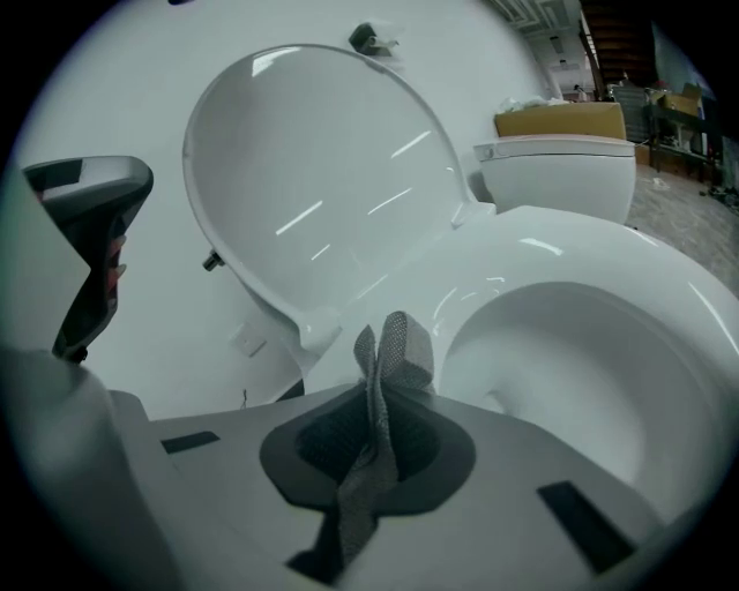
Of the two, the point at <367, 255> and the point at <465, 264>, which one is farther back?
point at <367, 255>
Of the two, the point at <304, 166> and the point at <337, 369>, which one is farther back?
point at <304, 166>
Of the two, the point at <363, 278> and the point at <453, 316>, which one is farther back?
point at <363, 278>
